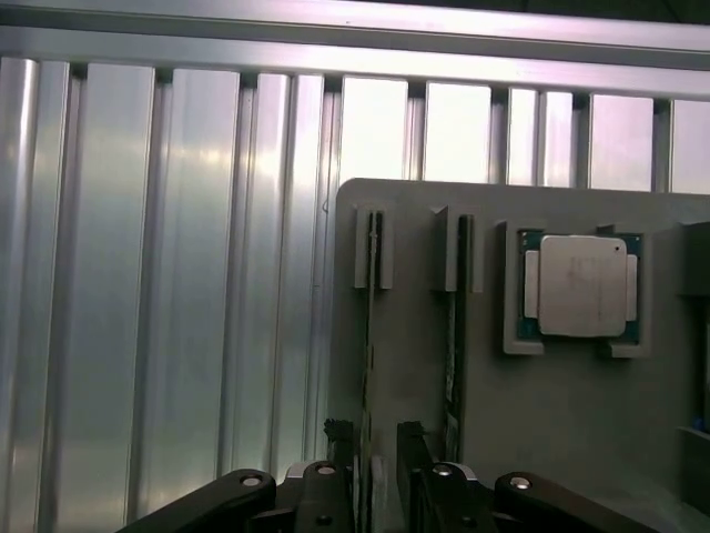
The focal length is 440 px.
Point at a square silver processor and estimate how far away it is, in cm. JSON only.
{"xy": [582, 267], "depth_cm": 18.4}
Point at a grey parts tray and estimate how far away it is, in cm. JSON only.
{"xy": [585, 408], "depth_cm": 19.5}
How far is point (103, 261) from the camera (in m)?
0.200
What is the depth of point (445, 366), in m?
0.193
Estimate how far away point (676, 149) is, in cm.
20.8
